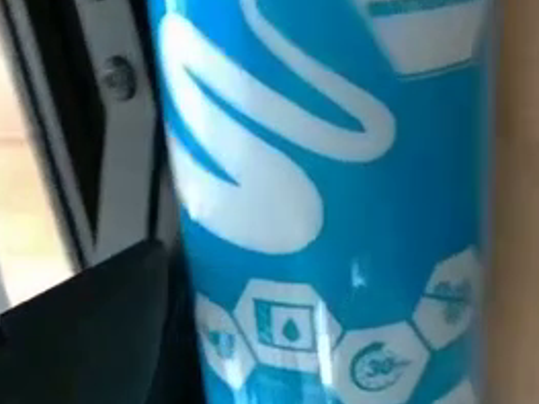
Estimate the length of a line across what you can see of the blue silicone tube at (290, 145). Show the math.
Real size ≈ 4.2 cm
Edges: (169, 145), (490, 145)
Size in pixels = 490 - 169 = 321 px
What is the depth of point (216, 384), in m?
0.095
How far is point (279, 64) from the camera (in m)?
0.075
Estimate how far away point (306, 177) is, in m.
0.079
